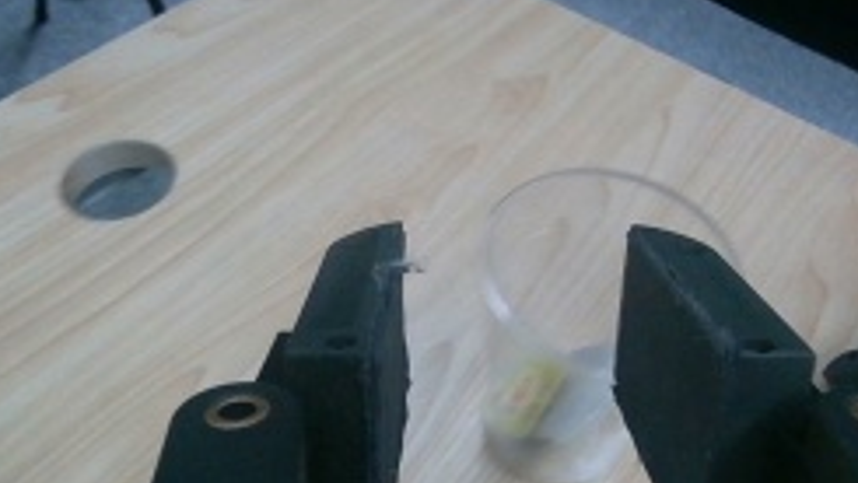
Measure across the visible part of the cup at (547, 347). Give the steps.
True size ~ 10.4 cm
Edge pixels: (488, 450), (645, 181)
Apparent size = sqrt((645 - 488)**2 + (450 - 181)**2) = 311 px
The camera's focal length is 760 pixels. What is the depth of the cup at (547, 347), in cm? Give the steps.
Depth = focal length * true size / apparent size = 760 * 10.4 / 311 = 25.4 cm
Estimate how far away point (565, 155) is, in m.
0.363
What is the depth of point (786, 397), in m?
0.076
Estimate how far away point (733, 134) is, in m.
0.379
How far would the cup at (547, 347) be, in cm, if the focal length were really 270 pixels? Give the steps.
Depth = focal length * true size / apparent size = 270 * 10.4 / 311 = 9.0 cm
